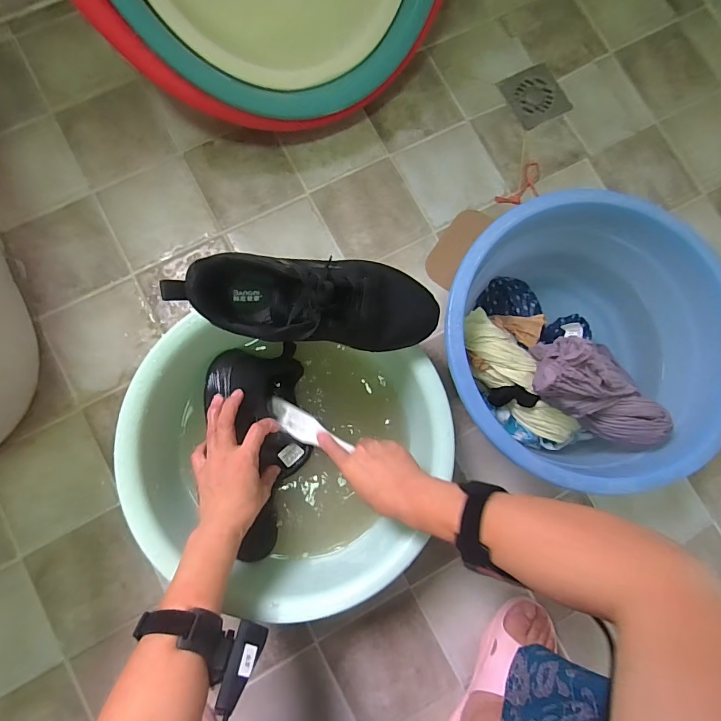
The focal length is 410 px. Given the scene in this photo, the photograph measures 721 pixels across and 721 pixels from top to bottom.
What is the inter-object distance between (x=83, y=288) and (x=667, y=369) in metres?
0.861

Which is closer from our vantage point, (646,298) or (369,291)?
(369,291)

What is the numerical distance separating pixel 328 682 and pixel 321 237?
2.159 ft

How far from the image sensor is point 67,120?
2.305 ft

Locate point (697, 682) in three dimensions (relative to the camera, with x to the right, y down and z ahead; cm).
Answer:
(15.7, 15.1, 18.3)

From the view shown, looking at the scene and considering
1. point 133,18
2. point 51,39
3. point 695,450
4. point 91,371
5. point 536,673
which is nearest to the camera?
point 536,673

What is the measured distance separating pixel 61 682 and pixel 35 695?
36 millimetres

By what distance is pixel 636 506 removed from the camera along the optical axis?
0.654m

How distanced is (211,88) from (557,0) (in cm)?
65.2

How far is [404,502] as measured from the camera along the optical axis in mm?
403

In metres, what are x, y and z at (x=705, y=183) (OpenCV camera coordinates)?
(0.591, -0.300, 0.720)

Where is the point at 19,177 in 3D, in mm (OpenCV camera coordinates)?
(-531, -283, 666)

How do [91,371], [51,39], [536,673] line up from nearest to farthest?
[536,673] → [91,371] → [51,39]

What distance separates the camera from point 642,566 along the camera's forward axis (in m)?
0.237

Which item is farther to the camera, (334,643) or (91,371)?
(91,371)

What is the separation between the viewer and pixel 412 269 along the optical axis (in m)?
0.671

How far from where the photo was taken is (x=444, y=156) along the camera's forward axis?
28.07 inches

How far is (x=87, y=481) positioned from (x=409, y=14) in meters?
0.830

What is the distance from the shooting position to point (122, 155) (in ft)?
2.277

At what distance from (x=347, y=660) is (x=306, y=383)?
39.4cm

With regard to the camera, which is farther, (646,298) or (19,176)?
(19,176)

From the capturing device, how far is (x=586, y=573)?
0.864 feet

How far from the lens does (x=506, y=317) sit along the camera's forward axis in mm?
595
